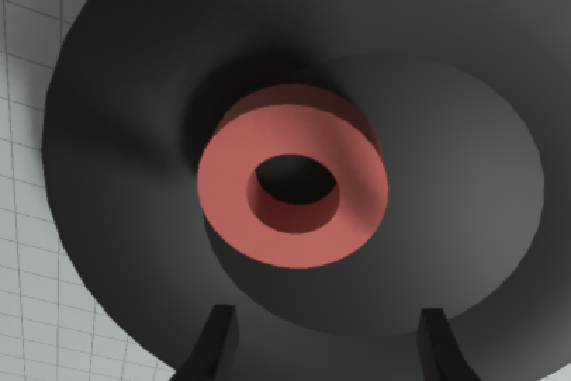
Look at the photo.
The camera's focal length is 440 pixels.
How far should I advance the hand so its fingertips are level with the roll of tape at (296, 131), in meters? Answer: ~0.029 meters
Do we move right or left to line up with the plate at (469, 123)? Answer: right
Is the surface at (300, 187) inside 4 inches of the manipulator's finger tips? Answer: yep
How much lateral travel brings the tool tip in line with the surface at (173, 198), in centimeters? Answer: 6.0 centimeters left
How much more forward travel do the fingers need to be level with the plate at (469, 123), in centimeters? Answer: ~4.9 centimeters
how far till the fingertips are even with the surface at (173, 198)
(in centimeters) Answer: ~4.8 centimeters
